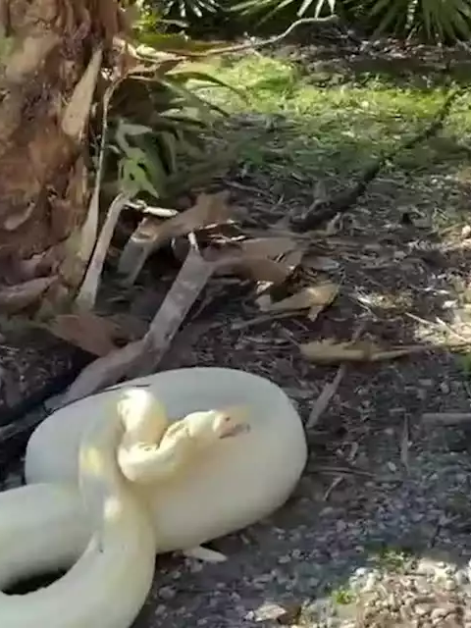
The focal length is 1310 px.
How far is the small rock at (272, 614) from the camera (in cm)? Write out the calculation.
Opposite edges: (247, 612), (298, 614)
Real size ≈ 8.6 cm
Size in the image = √((298 − 247)² + (614 − 612)²) = 51 px
Depth = focal length × real size ÷ size in the image = 1310 × 8.6 ÷ 51 = 220.9 cm
